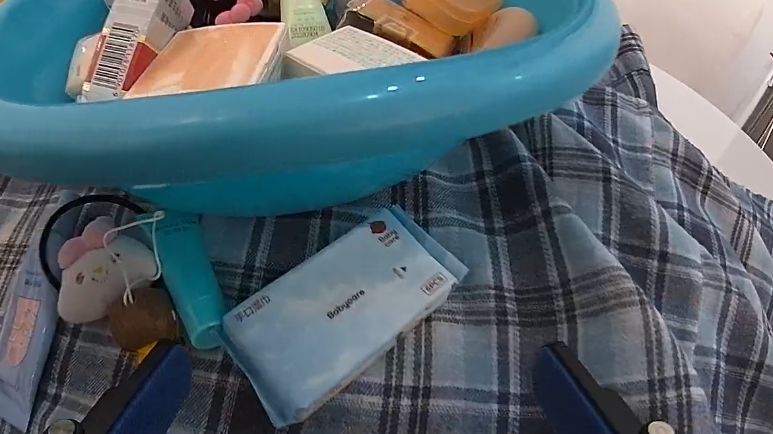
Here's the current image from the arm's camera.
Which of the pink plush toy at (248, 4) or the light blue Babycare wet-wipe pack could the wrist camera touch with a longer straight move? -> the pink plush toy
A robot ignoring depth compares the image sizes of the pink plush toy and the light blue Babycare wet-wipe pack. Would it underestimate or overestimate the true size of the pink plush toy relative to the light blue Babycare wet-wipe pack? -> underestimate
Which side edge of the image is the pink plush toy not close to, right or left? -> right
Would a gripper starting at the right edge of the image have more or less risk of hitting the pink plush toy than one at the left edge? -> less
